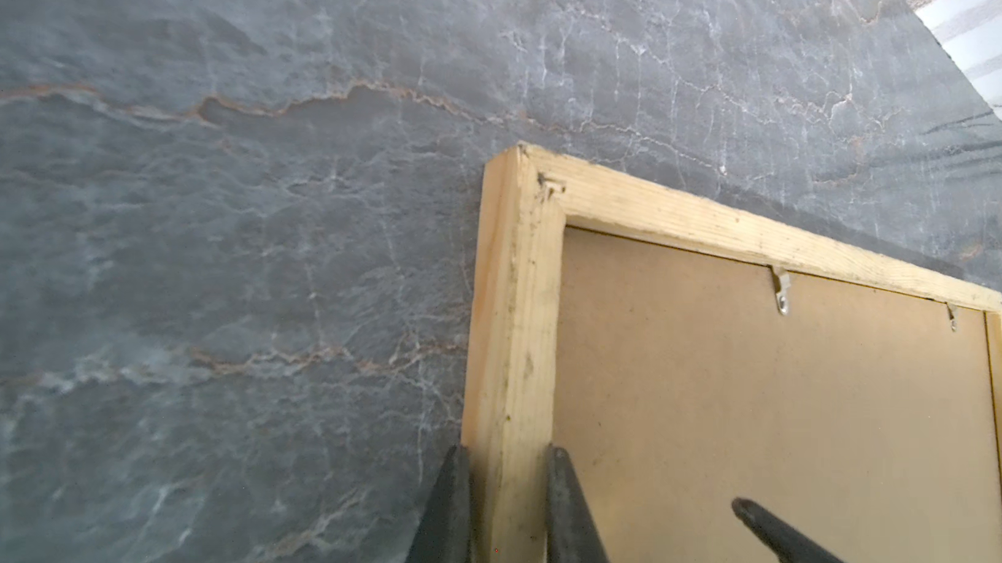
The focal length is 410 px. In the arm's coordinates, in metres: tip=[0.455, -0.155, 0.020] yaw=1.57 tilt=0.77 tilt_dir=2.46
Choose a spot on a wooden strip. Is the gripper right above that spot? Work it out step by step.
Wooden strip: pixel (507, 424)
Where the gripper would land: (507, 470)
Offset right in the image ≈ -0.003 m
Offset up in the image ≈ 0.012 m
Image right, in the arm's axes = (cos(yaw), sin(yaw)) = (cos(1.57), sin(1.57)) = (0.001, 1.000)
Image up, in the arm's axes = (-sin(yaw), cos(yaw)) = (-1.000, 0.001)
Move = offset right · image right + offset up · image up = -0.003 · (0.001, 1.000) + 0.012 · (-1.000, 0.001) = (-0.012, -0.003) m
Target = tip + move = (0.455, -0.155) + (-0.012, -0.003) = (0.443, -0.158) m
Length of the move = √((-0.012)² + (-0.003)²) = 0.012 m
Lined up (within 0.02 m)? 0.012 < 0.02, so yes
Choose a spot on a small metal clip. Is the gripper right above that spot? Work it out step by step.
Small metal clip: pixel (781, 273)
Where the gripper would land: (507, 470)
Offset right in the image ≈ 0.142 m
Offset up in the image ≈ 0.042 m
Image right, in the arm's axes = (cos(yaw), sin(yaw)) = (cos(1.57), sin(1.57)) = (0.001, 1.000)
Image up, in the arm's axes = (-sin(yaw), cos(yaw)) = (-1.000, 0.001)
Move = offset right · image right + offset up · image up = 0.142 · (0.001, 1.000) + 0.042 · (-1.000, 0.001) = (-0.042, 0.142) m
Target = tip + move = (0.455, -0.155) + (-0.042, 0.142) = (0.413, -0.013) m
Length of the move = √((-0.042)² + 0.142²) = 0.148 m
Lined up (within 0.02 m)? 0.148 ≥ 0.02, so no
